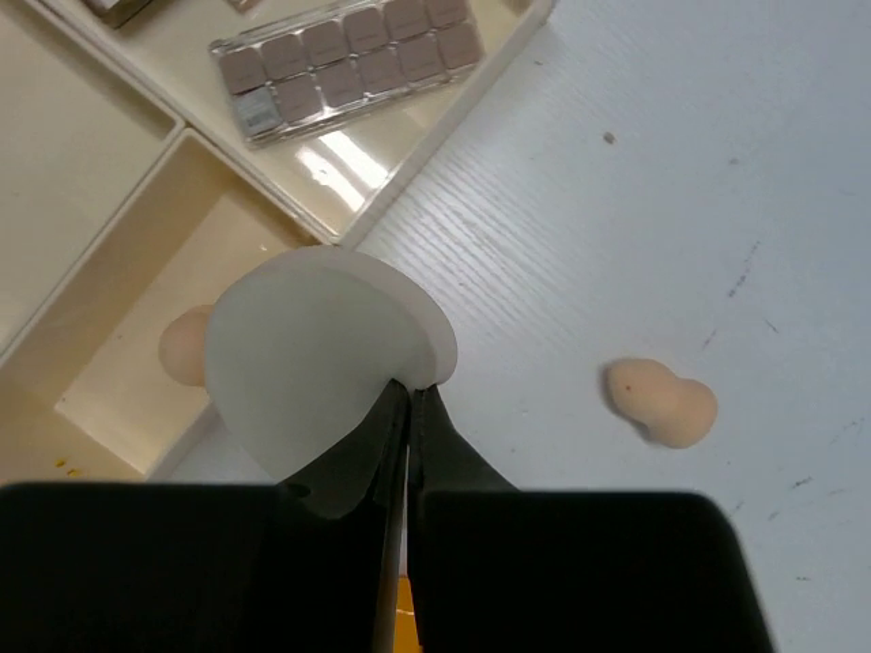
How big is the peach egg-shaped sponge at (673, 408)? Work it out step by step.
Actual size ≈ 5.7 cm
Opposite edges: (607, 377), (711, 427)
Size in pixels = √((711 - 607)² + (427 - 377)²) = 115 px
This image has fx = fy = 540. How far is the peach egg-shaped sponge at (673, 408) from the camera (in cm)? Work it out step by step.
Distance = focal length × actual size / size in pixels = 540 × 5.7 / 115 = 26.8 cm
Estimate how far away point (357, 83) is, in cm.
26.4
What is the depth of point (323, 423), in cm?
15.2
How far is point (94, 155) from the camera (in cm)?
26.6
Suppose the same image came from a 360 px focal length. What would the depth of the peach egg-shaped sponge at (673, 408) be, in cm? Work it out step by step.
Distance = focal length × actual size / size in pixels = 360 × 5.7 / 115 = 17.8 cm
